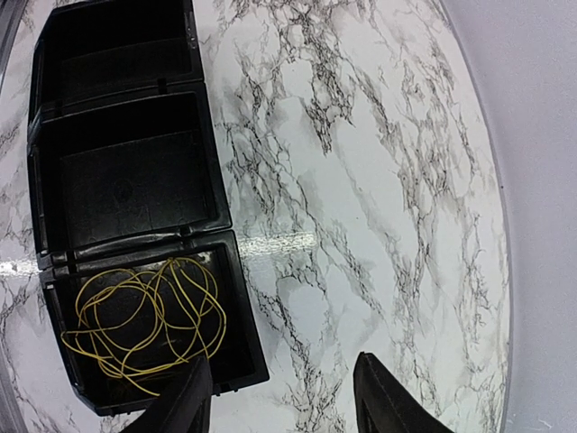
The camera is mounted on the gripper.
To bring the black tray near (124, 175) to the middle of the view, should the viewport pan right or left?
left
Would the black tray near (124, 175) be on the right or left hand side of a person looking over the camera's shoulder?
left
